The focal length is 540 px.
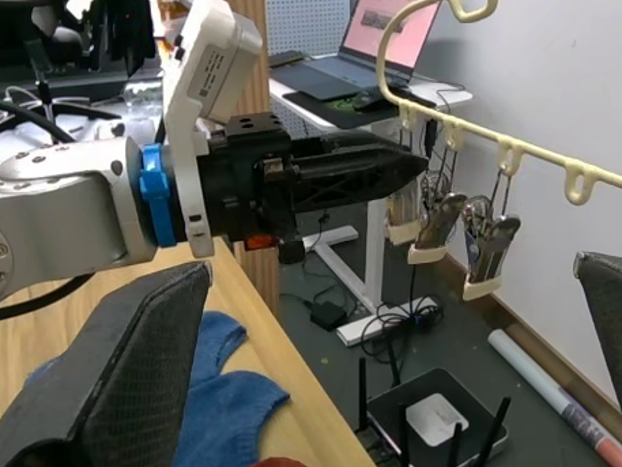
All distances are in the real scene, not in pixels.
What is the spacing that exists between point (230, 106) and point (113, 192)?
0.059 m

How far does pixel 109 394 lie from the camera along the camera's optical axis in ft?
0.215

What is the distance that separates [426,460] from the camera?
3.447 feet

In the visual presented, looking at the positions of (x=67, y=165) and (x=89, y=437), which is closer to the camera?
(x=89, y=437)

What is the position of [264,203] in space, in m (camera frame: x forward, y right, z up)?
(0.234, -0.020, 0.013)

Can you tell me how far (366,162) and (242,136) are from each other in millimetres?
57

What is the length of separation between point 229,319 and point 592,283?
41.0 centimetres

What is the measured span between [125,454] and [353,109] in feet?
3.436

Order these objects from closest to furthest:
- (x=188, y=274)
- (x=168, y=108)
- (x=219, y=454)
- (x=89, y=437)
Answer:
(x=89, y=437), (x=188, y=274), (x=168, y=108), (x=219, y=454)

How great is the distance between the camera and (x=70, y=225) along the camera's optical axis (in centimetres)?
22.0

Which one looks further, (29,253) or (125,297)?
(29,253)

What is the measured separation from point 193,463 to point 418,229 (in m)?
0.220

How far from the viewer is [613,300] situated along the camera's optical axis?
89 millimetres

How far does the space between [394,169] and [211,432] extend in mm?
240

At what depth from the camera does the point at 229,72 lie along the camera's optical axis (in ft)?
0.668

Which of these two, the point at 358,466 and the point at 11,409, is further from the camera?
the point at 358,466

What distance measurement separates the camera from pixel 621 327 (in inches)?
3.38

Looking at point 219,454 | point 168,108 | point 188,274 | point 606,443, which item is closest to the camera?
point 188,274

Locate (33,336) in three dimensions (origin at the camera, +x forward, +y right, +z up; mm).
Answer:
(511, -259, -96)

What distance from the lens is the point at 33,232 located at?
0.215 meters

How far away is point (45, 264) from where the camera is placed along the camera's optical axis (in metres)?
0.223

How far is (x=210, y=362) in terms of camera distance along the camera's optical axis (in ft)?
1.448

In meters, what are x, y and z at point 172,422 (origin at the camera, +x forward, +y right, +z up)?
(0.083, -0.021, -0.029)
